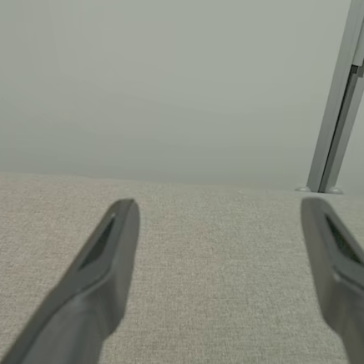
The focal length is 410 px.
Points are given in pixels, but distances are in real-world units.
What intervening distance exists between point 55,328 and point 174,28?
67.3cm

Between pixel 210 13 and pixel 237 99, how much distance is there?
153 mm

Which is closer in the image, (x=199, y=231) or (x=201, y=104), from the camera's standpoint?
(x=199, y=231)

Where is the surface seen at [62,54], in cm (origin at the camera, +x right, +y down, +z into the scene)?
(-19.6, -21.2, 70.1)

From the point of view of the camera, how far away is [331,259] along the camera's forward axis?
80 millimetres

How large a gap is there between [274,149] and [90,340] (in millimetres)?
734

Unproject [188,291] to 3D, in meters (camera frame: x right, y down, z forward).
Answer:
(0.005, 0.082, 0.308)

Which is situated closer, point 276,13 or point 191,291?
point 191,291

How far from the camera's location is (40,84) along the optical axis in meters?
0.723

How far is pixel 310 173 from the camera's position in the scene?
802 mm

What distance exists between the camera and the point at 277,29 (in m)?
0.680

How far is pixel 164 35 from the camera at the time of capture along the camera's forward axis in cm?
68.7

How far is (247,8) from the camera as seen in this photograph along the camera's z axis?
666 mm

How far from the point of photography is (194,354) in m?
0.258

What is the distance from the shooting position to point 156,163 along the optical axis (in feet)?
2.585

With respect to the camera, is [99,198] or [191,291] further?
[99,198]

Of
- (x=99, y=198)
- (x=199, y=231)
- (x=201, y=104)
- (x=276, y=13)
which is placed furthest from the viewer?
(x=201, y=104)

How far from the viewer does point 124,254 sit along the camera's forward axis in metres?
0.090

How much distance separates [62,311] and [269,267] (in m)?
0.287

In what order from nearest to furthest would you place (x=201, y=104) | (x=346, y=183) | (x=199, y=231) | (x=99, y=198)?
(x=199, y=231) → (x=99, y=198) → (x=201, y=104) → (x=346, y=183)

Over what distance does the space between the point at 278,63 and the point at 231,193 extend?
13.06 inches

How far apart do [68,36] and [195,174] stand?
32.6 cm

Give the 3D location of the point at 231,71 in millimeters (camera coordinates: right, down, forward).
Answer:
(87, -195, 712)
